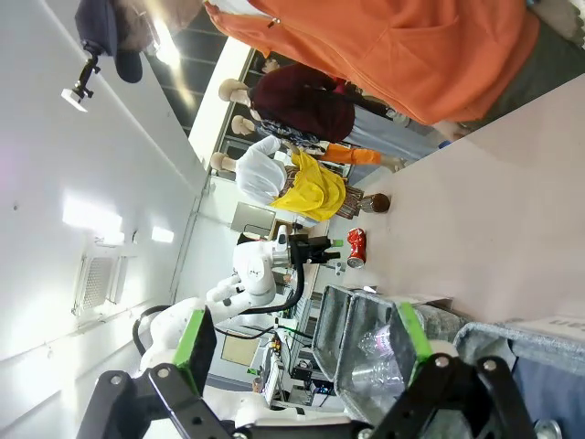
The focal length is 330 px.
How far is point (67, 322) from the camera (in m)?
2.175
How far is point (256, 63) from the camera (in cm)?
443.8
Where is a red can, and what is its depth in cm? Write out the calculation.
Pixel: (356, 237)
Endpoints: (356, 228), (356, 267)
Apparent size = 267 - 228 = 39 px
Physical size ≈ 12.5 cm
Depth = focal length × physical size / apparent size = 330 × 12.5 / 39 = 105.8 cm
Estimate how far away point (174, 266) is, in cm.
490.9
